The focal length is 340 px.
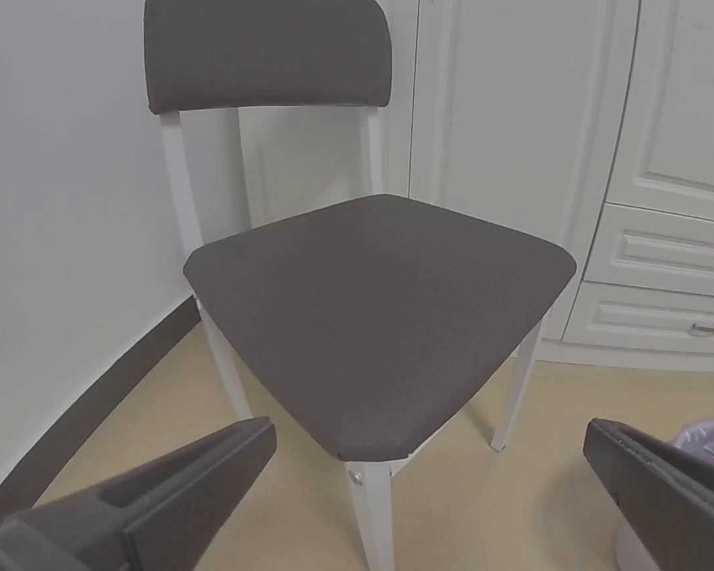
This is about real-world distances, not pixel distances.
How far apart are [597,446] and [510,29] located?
0.65m

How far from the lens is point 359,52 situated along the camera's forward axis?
0.47 m

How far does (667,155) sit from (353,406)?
71.3 cm

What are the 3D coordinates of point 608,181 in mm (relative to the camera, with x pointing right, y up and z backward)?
(480, 198, -530)

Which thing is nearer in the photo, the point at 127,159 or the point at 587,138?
the point at 587,138

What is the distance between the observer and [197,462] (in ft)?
0.24

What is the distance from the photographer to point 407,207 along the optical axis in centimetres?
54.0

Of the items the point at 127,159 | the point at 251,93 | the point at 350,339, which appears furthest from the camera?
the point at 127,159

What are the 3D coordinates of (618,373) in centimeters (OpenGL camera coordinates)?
(67.3, -24.9, -72.7)

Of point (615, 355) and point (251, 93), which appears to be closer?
point (251, 93)

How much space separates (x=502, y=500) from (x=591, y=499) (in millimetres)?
174

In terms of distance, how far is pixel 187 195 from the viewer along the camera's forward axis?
0.42 m

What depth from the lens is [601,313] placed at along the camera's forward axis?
67.4cm

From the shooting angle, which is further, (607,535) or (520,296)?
(607,535)

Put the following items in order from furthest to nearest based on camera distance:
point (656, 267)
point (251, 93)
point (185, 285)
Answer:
point (185, 285) → point (656, 267) → point (251, 93)

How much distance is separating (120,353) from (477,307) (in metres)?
0.83

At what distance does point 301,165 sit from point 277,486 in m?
0.64

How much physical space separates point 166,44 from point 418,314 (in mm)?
401

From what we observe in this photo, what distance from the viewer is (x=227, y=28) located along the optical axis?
34.8 cm

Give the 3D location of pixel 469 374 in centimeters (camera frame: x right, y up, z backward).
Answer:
(7.9, -6.6, -23.8)

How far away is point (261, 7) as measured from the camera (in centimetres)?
36.1

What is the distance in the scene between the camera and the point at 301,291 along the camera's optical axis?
0.33 metres

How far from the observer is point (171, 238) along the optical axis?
875 millimetres
